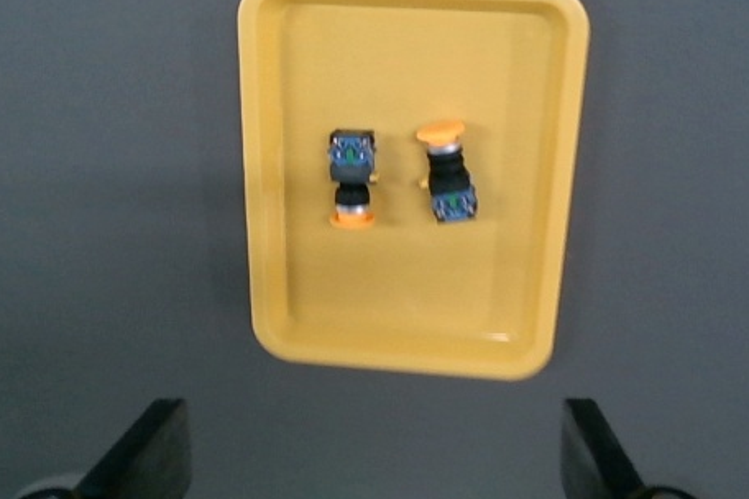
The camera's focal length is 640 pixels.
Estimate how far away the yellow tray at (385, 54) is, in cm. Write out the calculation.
Real span: about 26.3 cm
Opposite edges: (245, 166), (570, 183)
Span in the image = sqrt((570 - 245)^2 + (183 - 166)^2) = 325 px
Depth = focal length * real span / span in the image = 640 * 26.3 / 325 = 51.8 cm
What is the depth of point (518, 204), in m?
0.540
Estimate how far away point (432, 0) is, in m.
0.481
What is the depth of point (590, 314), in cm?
56.5
